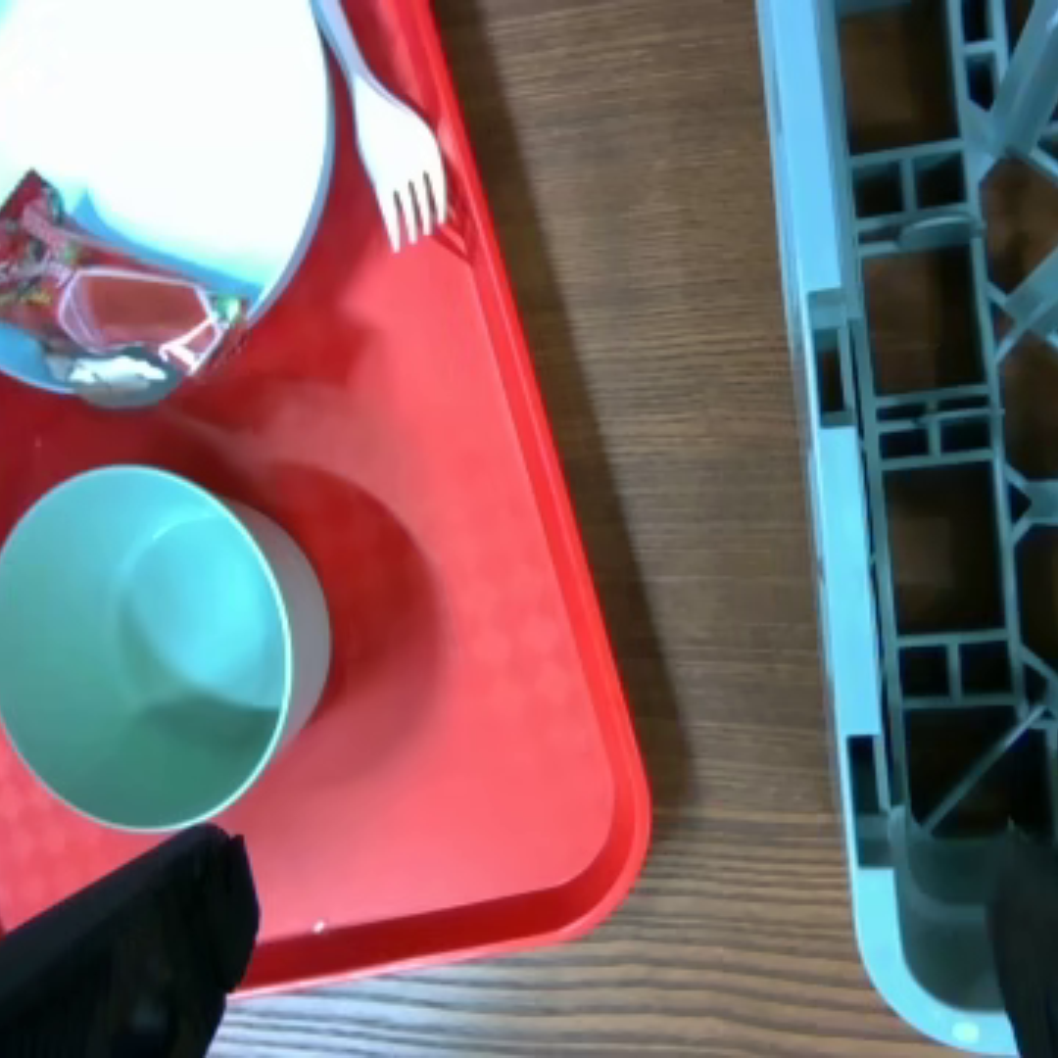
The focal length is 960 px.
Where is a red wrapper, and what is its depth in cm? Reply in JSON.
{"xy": [110, 310], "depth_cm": 31.0}
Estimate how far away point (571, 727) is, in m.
0.322
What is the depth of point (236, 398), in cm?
34.7
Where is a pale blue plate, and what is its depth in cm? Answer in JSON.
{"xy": [154, 101], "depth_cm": 34.7}
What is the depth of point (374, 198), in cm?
33.1
